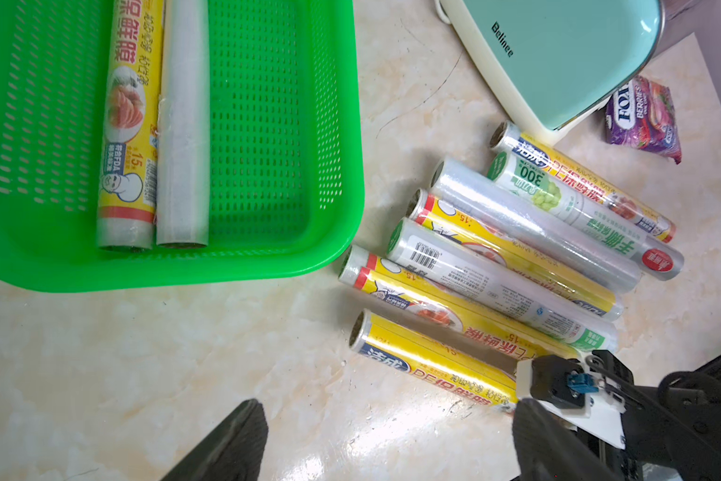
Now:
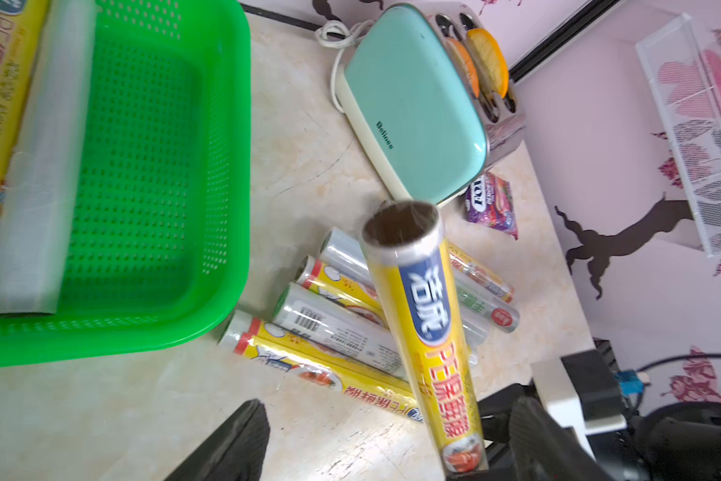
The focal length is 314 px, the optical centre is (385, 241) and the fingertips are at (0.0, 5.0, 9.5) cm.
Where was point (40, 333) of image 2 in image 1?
[198, 260]
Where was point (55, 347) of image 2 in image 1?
[208, 271]
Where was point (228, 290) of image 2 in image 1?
[344, 224]
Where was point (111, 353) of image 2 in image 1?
[251, 278]
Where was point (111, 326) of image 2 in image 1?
[249, 256]
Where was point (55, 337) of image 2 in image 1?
[208, 263]
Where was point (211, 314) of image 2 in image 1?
[331, 246]
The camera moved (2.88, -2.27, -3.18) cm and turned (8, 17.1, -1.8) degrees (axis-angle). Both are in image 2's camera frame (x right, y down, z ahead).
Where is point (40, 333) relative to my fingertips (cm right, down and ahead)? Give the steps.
Match in image 1: (198, 260)
Lens distortion: small, but non-square pixels can throw off triangulation
Depth ≈ 20.8 cm
Right of the camera ≈ -23.0 cm
Down from the camera ≈ 5.8 cm
Offset = (right, down, depth) - fingertips = (-23.0, 5.8, 20.8) - (0.0, 5.0, 9.5) = (-23.0, 0.8, 11.3) cm
Is that point where the fingertips would close? no
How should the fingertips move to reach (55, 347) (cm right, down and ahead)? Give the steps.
Match in image 1: (208, 271)
Lens distortion: small, but non-square pixels can throw off triangulation
Depth ≈ 20.6 cm
Right of the camera ≈ -21.8 cm
Down from the camera ≈ 6.5 cm
Offset = (right, down, depth) - fingertips = (-21.8, 6.5, 20.6) - (0.0, 5.0, 9.5) = (-21.8, 1.5, 11.1) cm
Is that point where the fingertips would close? no
